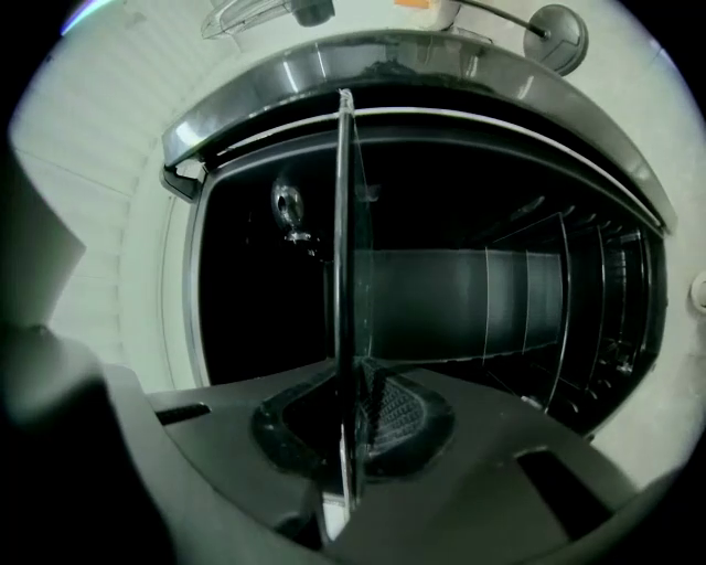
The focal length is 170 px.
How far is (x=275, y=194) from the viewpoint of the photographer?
139 mm

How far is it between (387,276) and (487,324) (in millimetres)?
282

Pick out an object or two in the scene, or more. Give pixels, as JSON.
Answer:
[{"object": "thin glass shelf", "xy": [344, 276]}]

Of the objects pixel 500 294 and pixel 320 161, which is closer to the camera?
pixel 320 161

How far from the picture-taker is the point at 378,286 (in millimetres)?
381

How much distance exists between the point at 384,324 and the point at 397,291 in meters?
0.084

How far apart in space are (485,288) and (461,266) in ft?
0.279

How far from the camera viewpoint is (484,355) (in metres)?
0.343

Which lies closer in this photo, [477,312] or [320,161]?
[320,161]

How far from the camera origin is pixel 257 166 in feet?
0.371

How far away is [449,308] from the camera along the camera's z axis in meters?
0.361

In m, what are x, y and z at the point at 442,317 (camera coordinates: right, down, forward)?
(0.206, 0.091, 0.363)

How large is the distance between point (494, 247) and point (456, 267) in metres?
0.113

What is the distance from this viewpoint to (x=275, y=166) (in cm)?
11.5

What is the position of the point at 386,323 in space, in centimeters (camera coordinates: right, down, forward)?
(7.2, 10.6, 38.1)

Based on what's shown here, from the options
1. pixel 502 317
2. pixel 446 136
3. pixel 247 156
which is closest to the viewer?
pixel 446 136

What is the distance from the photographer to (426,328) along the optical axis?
0.369 meters

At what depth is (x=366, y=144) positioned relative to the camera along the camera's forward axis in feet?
0.328
